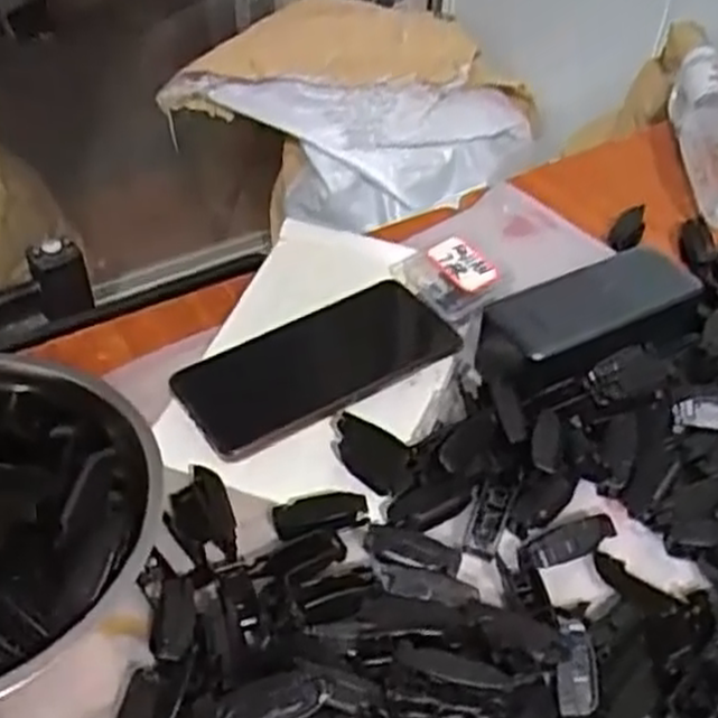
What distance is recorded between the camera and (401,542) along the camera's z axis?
0.43m

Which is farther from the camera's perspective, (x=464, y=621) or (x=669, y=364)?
(x=669, y=364)

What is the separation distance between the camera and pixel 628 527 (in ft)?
1.52

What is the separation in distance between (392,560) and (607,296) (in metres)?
0.20

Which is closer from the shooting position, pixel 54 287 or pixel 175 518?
pixel 175 518

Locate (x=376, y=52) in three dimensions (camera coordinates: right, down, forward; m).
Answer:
(0.022, -0.384, 1.121)

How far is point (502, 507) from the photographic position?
0.45 meters

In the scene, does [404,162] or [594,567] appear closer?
[594,567]

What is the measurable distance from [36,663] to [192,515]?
124mm

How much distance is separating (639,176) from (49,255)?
824 millimetres

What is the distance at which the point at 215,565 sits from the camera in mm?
429

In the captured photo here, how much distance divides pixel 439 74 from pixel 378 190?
6.34 inches

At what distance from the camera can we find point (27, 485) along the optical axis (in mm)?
399

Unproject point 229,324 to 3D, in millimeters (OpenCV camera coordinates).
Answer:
(-82, -22, 547)

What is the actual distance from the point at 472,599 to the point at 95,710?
0.18 metres

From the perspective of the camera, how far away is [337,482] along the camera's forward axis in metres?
0.47

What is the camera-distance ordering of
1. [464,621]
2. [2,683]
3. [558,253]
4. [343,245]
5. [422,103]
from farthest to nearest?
1. [422,103]
2. [558,253]
3. [343,245]
4. [464,621]
5. [2,683]

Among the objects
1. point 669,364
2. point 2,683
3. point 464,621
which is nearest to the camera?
point 2,683

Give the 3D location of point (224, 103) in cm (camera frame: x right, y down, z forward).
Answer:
(-18.3, -34.5, 119.8)

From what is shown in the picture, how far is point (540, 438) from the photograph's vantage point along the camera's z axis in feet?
1.49

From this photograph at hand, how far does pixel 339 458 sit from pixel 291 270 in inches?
5.58

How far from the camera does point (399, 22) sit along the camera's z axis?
3.688 ft

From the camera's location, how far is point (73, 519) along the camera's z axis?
15.07 inches
